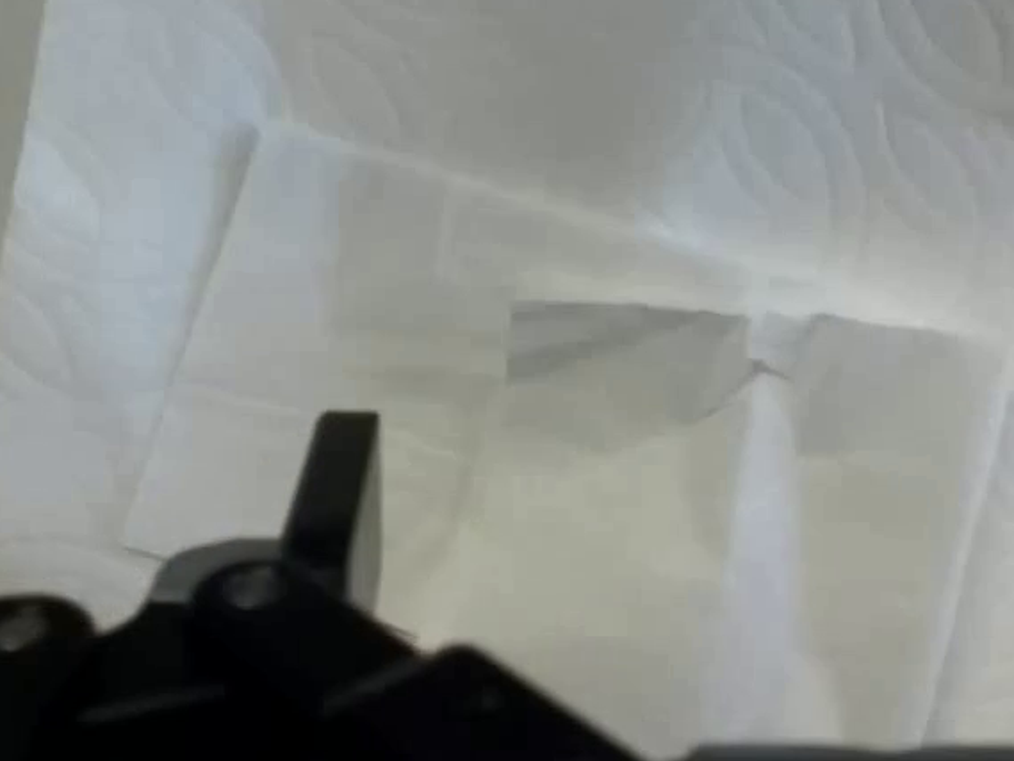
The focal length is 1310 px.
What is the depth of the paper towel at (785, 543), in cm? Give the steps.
True size ~ 8.8 cm
Endpoints: (474, 466), (959, 586)
Size in the image = sqrt((959 - 474)**2 + (586 - 466)**2) = 500 px
Distance from the camera = focal length * true size / size in the image = 1310 * 8.8 / 500 = 23.1 cm
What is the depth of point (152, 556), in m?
0.240
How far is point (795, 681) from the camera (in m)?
0.232
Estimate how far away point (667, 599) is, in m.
0.232
